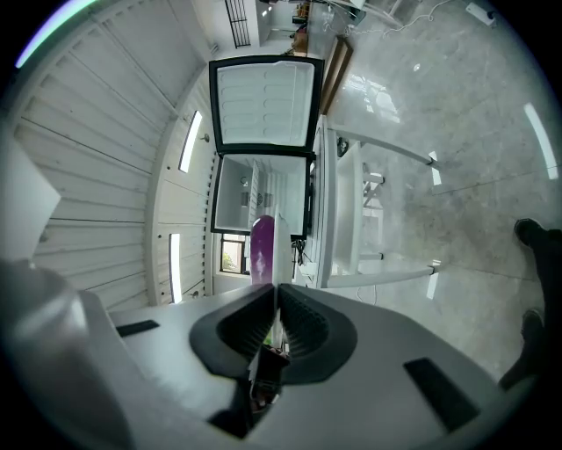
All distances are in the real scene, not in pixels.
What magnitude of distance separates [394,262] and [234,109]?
1.491 metres

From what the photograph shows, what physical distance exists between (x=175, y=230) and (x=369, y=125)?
3580 millimetres

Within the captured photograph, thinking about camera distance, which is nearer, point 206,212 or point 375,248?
point 375,248

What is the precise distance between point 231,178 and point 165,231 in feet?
7.354

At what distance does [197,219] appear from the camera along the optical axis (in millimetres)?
3046

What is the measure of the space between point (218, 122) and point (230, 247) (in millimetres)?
3304

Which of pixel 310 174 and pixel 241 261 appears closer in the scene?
pixel 310 174

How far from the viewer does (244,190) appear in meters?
0.848

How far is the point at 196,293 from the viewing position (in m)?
2.364

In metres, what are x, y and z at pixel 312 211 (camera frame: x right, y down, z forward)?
(0.159, -0.053, 0.654)

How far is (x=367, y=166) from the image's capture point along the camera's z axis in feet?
4.286

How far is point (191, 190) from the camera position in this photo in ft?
8.890

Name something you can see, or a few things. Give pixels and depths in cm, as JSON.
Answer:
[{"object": "eggplant", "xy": [262, 249], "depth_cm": 15.4}]

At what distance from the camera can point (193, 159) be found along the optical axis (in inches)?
101.73

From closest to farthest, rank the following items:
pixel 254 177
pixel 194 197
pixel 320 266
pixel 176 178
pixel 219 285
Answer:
pixel 320 266, pixel 254 177, pixel 176 178, pixel 194 197, pixel 219 285

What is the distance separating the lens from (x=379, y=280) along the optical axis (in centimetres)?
52.7

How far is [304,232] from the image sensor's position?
62.6 cm

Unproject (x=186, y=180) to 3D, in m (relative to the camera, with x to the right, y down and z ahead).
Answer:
(-2.039, -0.897, 2.468)
